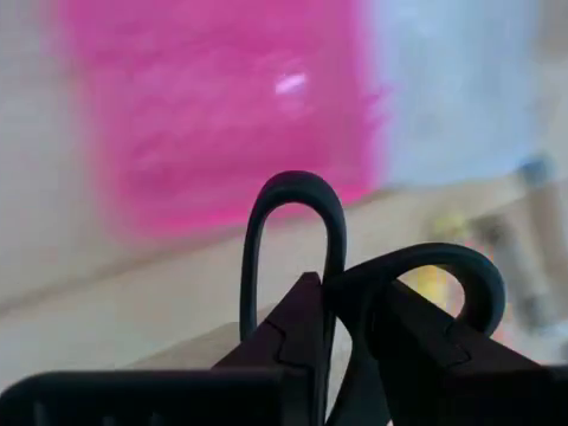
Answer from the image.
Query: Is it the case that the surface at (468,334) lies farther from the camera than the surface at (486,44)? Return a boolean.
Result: false
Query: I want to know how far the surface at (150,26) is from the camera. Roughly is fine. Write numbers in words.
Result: one hundred eighty-five millimetres
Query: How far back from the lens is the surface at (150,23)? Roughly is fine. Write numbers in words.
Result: one hundred eighty-five millimetres
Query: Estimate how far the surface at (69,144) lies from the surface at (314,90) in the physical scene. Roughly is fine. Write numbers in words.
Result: one hundred thirty-three millimetres
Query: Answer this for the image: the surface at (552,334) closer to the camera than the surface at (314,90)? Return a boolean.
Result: false
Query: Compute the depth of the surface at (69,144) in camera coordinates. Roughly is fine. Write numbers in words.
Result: one hundred seventy-two millimetres
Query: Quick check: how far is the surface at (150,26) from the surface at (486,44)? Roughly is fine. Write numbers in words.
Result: two hundred seventy-six millimetres
